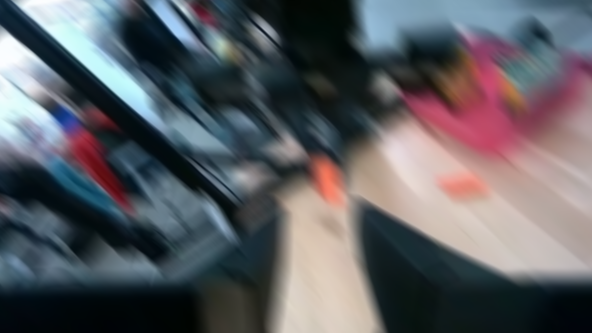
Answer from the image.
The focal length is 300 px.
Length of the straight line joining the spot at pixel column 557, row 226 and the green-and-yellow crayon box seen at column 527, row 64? roughly 9.1 inches
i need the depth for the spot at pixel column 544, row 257 The depth is 14.0 inches.
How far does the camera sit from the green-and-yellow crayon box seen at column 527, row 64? Around 17.1 inches.
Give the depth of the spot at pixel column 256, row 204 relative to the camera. Maybe 30.2 inches.
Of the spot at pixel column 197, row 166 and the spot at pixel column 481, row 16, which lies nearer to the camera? The spot at pixel column 197, row 166 is closest.
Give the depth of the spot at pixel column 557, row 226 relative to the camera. 14.6 inches.
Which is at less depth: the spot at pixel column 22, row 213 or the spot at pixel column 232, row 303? The spot at pixel column 232, row 303 sits closer.
